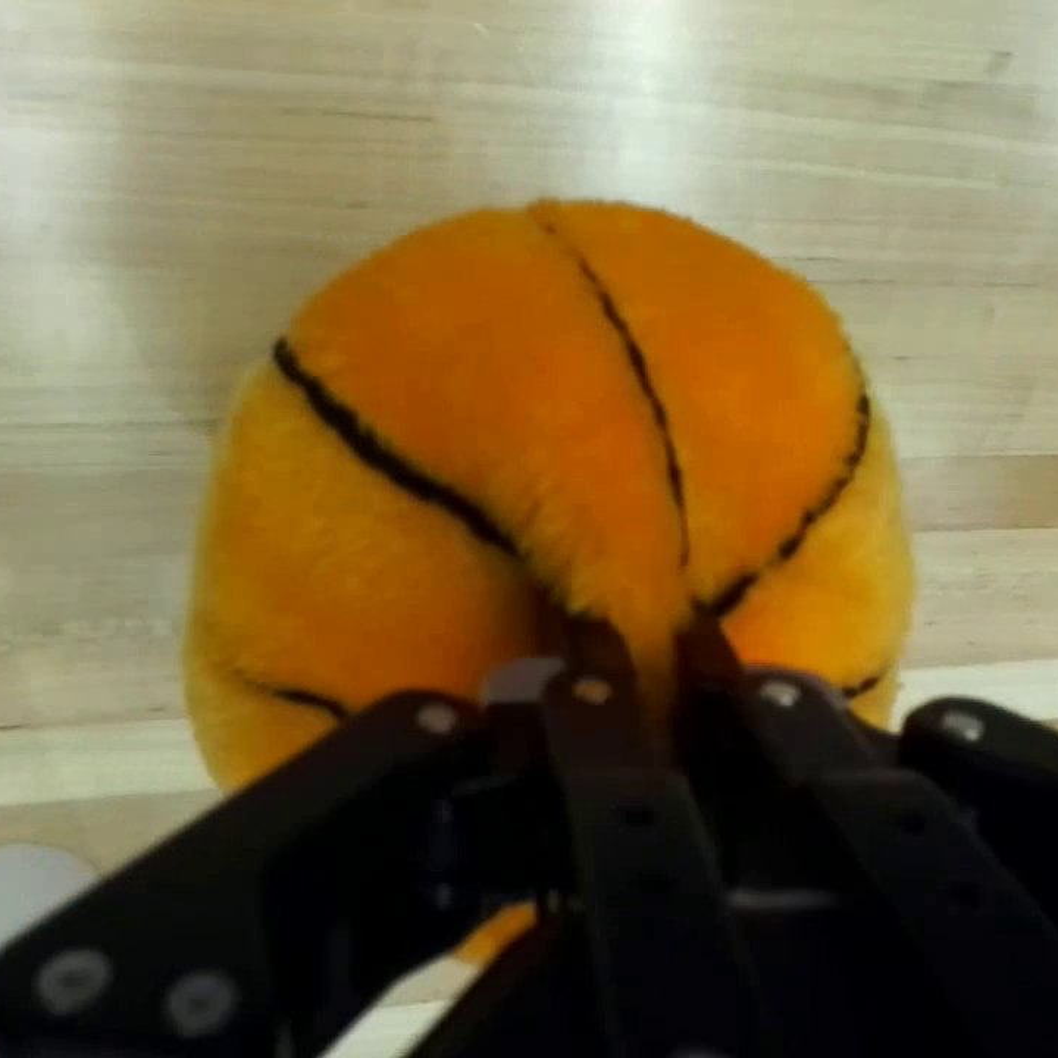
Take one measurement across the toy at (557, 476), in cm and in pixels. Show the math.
True span ≈ 10.9 cm
Opposite edges: (205, 514), (889, 442)
Span in the image = √((889 - 205)² + (514 - 442)²) = 688 px
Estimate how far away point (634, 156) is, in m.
0.27
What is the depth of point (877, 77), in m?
0.27
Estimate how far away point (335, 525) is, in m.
0.16
